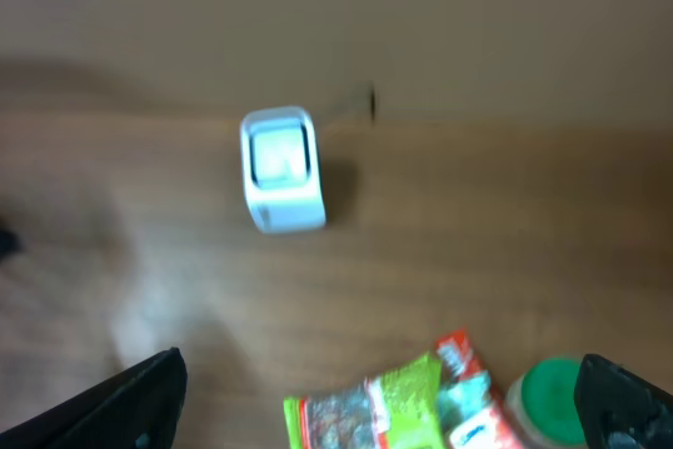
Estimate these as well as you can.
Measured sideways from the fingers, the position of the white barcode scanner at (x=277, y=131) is 13 centimetres left.
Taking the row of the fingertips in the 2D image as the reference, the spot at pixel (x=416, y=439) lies below it.
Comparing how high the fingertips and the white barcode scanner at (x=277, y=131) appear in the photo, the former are lower.
